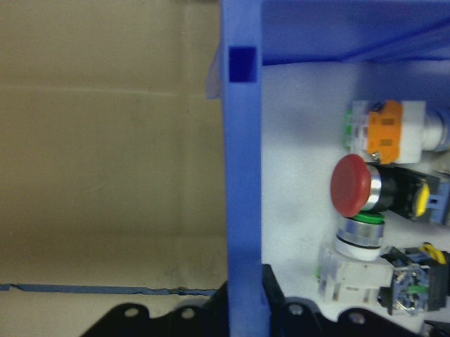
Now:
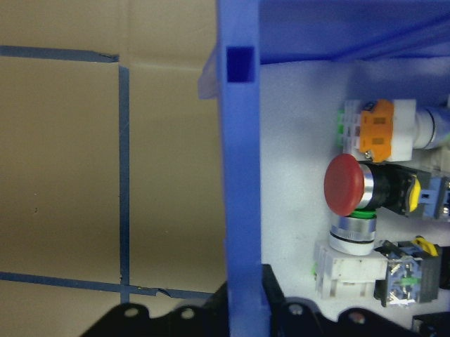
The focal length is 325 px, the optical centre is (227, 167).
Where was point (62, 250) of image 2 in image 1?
out of view
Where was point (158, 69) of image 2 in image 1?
out of view
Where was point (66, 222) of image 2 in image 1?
out of view
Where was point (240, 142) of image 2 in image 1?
moved
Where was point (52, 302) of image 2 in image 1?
out of view
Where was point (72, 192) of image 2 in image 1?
out of view
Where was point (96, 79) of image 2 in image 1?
out of view
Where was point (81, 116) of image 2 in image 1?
out of view
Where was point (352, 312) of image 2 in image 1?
on the gripper
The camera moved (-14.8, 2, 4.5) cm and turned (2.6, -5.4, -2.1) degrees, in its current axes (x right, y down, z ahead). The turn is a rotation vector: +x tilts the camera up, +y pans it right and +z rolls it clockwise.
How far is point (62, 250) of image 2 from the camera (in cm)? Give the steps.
Match in image 1: out of view, so can't triangulate
Depth ≈ 35.1 cm
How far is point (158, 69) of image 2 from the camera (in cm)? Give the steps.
Match in image 1: out of view, so can't triangulate
Depth ≈ 30.8 cm
